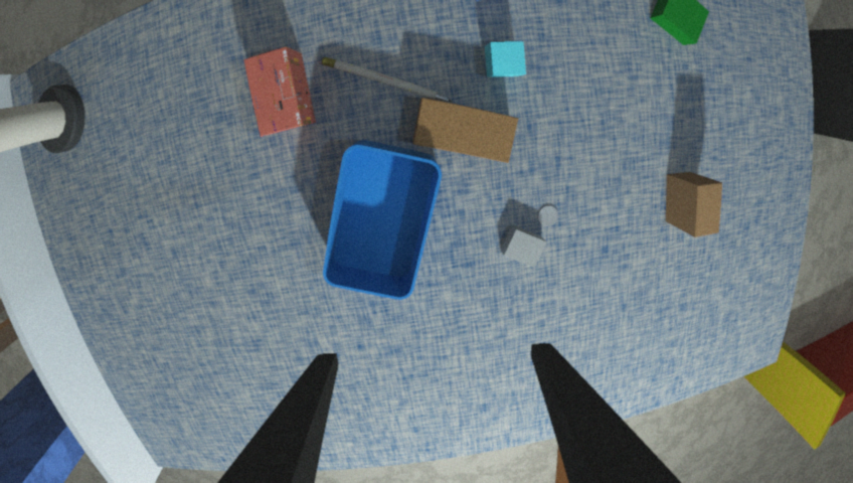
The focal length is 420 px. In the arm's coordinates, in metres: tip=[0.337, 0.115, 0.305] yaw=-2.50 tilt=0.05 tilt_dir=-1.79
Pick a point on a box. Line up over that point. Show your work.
Box: pixel (465, 130)
Where the gripper would land: (414, 173)
Gap right in the picture ≈ 0.051 m
Gap up in the picture ≈ 0.045 m
Picture right, in the arm's axes = (cos(yaw), sin(yaw)) = (cos(-2.50), sin(-2.50)) = (-0.801, -0.598)
Picture up, in the arm's axes = (-sin(yaw), cos(yaw)) = (0.598, -0.801)
Move = gap right × picture right + gap up × picture up = 0.051 × (-0.801, -0.598) + 0.045 × (0.598, -0.801) = (-0.014, -0.067) m
Target = tip + move = (0.337, 0.115) + (-0.014, -0.067) = (0.323, 0.048) m
Distance to move = √((-0.014)² + (-0.067)²) = 0.068 m
Lined up before moving (within 0.02 m)? 0.068 ≥ 0.02, so no
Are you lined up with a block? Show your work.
Block: pixel (523, 246)
Where the gripper would land: (414, 173)
Gap right in the picture ≈ 0.116 m
Gap up in the picture ≈ -0.083 m
Picture right, in the arm's axes = (cos(yaw), sin(yaw)) = (cos(-2.50), sin(-2.50)) = (-0.801, -0.598)
Picture up, in the arm's axes = (-sin(yaw), cos(yaw)) = (0.598, -0.801)
Move = gap right × picture right + gap up × picture up = 0.116 × (-0.801, -0.598) + (-0.083) × (0.598, -0.801) = (-0.143, -0.003) m
Target = tip + move = (0.337, 0.115) + (-0.143, -0.003) = (0.194, 0.112) m
Distance to move = √((-0.143)² + (-0.003)²) = 0.143 m
Lined up (within 0.02 m)? 0.143 ≥ 0.02, so no
